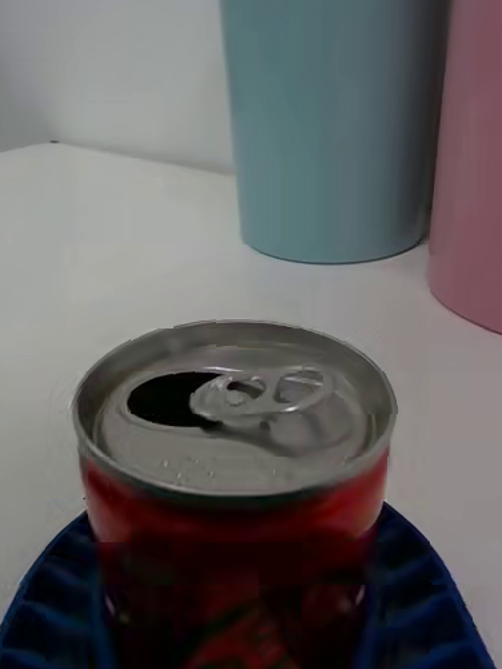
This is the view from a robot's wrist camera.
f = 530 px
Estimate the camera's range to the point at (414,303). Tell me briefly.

Roughly 32.3 cm from the viewpoint.

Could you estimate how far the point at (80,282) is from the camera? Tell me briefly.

Its depth is about 38.0 cm.

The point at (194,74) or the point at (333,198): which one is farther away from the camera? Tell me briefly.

The point at (194,74) is the farther one.

